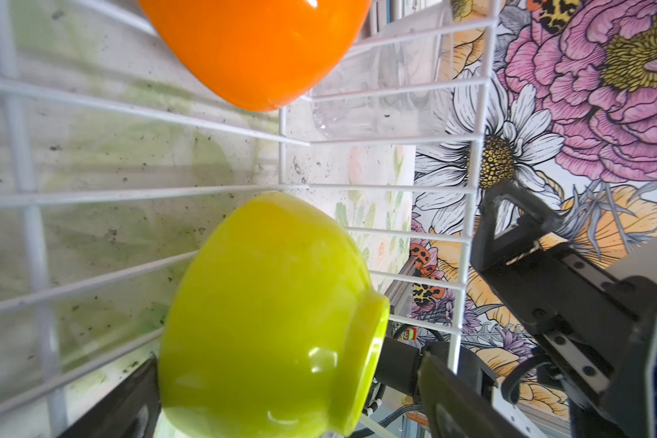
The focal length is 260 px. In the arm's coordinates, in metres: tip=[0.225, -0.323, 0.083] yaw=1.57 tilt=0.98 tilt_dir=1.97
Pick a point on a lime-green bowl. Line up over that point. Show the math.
Lime-green bowl: pixel (275, 326)
Where the gripper would land: (290, 376)
Offset right in the image: about -0.011 m
Offset up in the image: about 0.023 m
Image right, in the arm's axes = (cos(yaw), sin(yaw)) = (cos(1.57), sin(1.57)) = (0.001, 1.000)
Image up, in the arm's axes = (-sin(yaw), cos(yaw)) = (-1.000, 0.001)
Move = offset right * image right + offset up * image up = -0.011 * (0.001, 1.000) + 0.023 * (-1.000, 0.001) = (-0.023, -0.011) m
New position = tip + move = (0.225, -0.323) + (-0.023, -0.011) = (0.202, -0.334) m
Length of the move = sqrt((-0.023)^2 + (-0.011)^2) = 0.025 m
Already lined up (within 0.02 m)? 0.025 >= 0.02, so no
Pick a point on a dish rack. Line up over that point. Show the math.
Dish rack: pixel (3, 83)
Where the gripper would land: (290, 376)
Offset right in the image: about -0.052 m
Offset up in the image: about 0.091 m
Image right, in the arm's axes = (cos(yaw), sin(yaw)) = (cos(1.57), sin(1.57)) = (0.001, 1.000)
Image up, in the arm's axes = (-sin(yaw), cos(yaw)) = (-1.000, 0.001)
Move = offset right * image right + offset up * image up = -0.052 * (0.001, 1.000) + 0.091 * (-1.000, 0.001) = (-0.091, -0.052) m
New position = tip + move = (0.225, -0.323) + (-0.091, -0.052) = (0.134, -0.375) m
Length of the move = sqrt((-0.091)^2 + (-0.052)^2) = 0.105 m
Already lined up (within 0.02 m)? 0.105 >= 0.02, so no
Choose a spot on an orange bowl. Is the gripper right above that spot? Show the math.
Orange bowl: pixel (259, 49)
Where the gripper would land: (290, 376)
Offset right in the image: about 0.005 m (as if seen from straight overhead; perspective puts the point's pixel left of the landing spot)
Offset up in the image: about 0.107 m
Image right, in the arm's axes = (cos(yaw), sin(yaw)) = (cos(1.57), sin(1.57)) = (0.001, 1.000)
Image up, in the arm's axes = (-sin(yaw), cos(yaw)) = (-1.000, 0.001)
Move = offset right * image right + offset up * image up = 0.005 * (0.001, 1.000) + 0.107 * (-1.000, 0.001) = (-0.107, 0.005) m
New position = tip + move = (0.225, -0.323) + (-0.107, 0.005) = (0.118, -0.318) m
Length of the move = sqrt((-0.107)^2 + 0.005^2) = 0.107 m
Lined up (within 0.02 m)? 0.107 >= 0.02, so no
